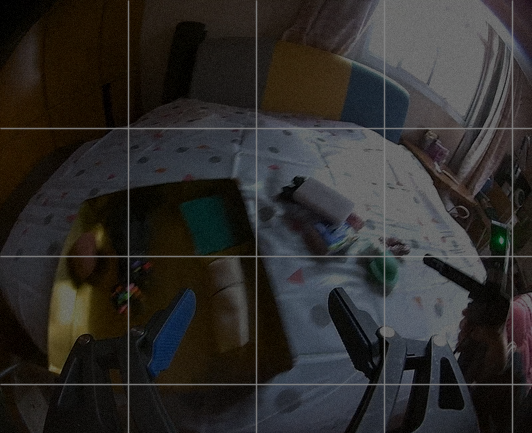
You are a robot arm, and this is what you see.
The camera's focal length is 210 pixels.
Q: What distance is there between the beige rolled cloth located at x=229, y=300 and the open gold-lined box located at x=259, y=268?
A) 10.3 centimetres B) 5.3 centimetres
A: B
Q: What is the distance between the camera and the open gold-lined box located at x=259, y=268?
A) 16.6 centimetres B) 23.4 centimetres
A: B
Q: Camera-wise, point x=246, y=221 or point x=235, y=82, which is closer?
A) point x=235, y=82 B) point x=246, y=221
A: B
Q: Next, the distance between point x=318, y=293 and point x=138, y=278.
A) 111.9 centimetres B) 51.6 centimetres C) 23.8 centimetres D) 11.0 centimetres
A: C
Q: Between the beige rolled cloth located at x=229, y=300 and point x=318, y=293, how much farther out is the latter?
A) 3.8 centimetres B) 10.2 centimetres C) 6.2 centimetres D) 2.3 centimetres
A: C
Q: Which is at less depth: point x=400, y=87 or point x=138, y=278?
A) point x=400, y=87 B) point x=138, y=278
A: B
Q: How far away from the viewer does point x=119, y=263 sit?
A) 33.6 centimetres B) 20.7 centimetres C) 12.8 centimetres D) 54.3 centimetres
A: B
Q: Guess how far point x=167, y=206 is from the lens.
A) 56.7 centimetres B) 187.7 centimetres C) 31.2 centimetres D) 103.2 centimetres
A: C
